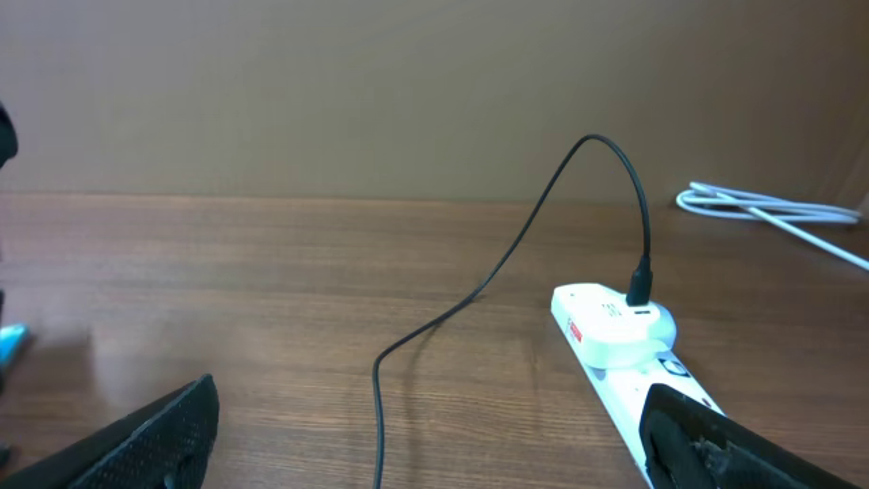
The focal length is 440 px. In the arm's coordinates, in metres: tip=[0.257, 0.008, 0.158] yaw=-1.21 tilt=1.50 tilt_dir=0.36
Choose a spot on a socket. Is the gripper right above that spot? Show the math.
Socket: at (638, 367)
Spot straight below the gripper: below the picture
Gap right in the picture ~ 0.141 m
Gap up in the picture ~ 0.153 m
Picture right, in the arm's axes = (cos(yaw), sin(yaw)) = (cos(-1.21), sin(-1.21)) = (0.353, -0.936)
Picture up, in the arm's axes = (-sin(yaw), cos(yaw)) = (0.936, 0.353)
Move = gap right * picture right + gap up * picture up = 0.141 * (0.353, -0.936) + 0.153 * (0.936, 0.353) = (0.193, -0.078) m
Target = tip + move = (0.257, 0.008) + (0.193, -0.078) = (0.450, -0.070) m
Distance to move = sqrt(0.193**2 + (-0.078)**2) = 0.208 m
Lined up (within 0.02 m)? 0.208 >= 0.02, so no
